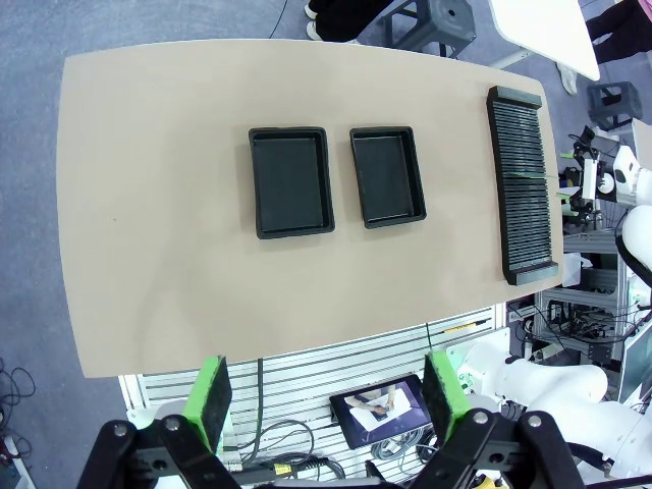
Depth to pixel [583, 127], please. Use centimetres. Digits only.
228.3
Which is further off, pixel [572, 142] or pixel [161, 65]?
pixel [572, 142]
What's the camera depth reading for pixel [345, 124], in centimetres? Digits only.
67.9
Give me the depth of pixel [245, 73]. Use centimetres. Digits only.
61.1
